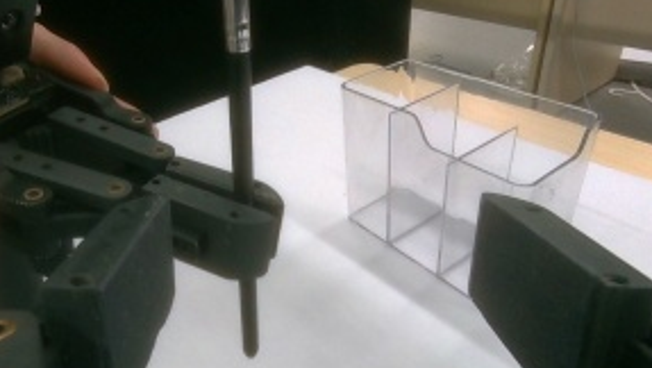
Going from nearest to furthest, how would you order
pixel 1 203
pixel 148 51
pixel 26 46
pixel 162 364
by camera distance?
1. pixel 1 203
2. pixel 26 46
3. pixel 162 364
4. pixel 148 51

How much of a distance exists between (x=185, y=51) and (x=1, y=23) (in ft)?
2.475

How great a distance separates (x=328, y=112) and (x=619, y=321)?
0.442 m

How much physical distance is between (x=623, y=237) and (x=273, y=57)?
867 millimetres

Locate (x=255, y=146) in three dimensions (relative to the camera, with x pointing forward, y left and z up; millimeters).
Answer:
(451, 65, 34)

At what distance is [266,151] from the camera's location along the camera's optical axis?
1.458 ft

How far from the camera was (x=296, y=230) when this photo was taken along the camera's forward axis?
1.141 feet

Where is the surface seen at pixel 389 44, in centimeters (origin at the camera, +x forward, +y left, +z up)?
(140.8, -17.4, 39.0)

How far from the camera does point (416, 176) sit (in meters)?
0.280

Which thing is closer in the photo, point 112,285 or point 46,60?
point 112,285

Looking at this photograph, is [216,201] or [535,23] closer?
[216,201]

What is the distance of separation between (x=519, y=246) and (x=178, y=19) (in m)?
0.850

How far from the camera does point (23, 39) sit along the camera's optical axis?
0.154m

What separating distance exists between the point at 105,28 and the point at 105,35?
10mm

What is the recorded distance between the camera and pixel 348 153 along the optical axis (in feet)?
1.054

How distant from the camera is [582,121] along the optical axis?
253mm

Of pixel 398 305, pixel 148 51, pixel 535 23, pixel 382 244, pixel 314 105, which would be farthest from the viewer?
pixel 535 23

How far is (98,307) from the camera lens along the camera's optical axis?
0.062 m

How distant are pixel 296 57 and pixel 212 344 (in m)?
0.946

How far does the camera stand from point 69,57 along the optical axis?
17.4 cm

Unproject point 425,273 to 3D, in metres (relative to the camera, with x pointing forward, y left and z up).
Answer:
(0.307, -0.060, -0.055)

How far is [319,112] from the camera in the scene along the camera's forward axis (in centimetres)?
50.4
